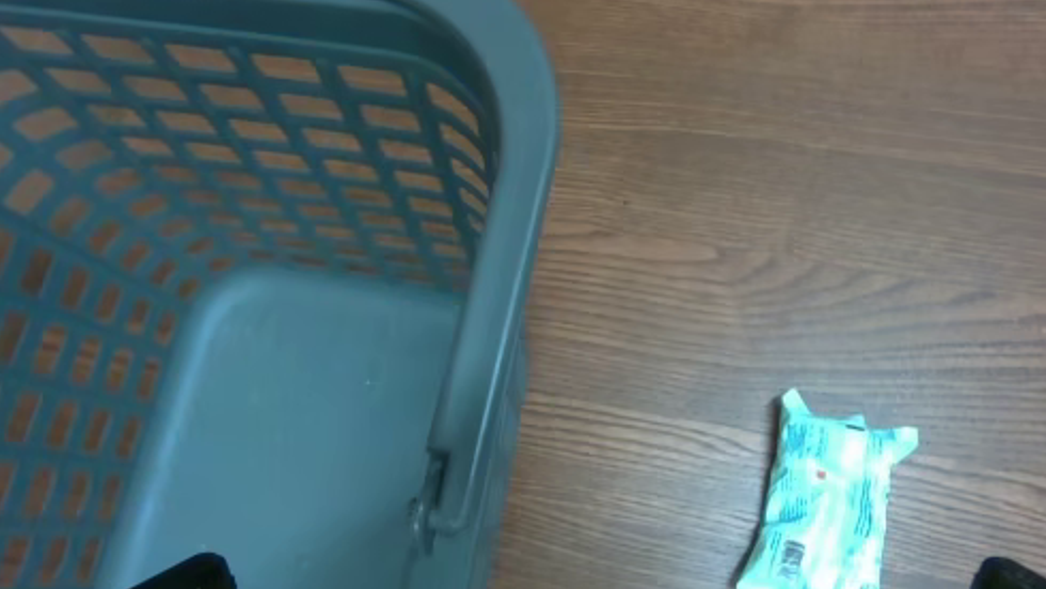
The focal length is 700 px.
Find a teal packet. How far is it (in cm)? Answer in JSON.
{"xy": [827, 530], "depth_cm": 40.2}
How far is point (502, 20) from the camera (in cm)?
20.9
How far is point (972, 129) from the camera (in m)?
0.495
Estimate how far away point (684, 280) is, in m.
0.477
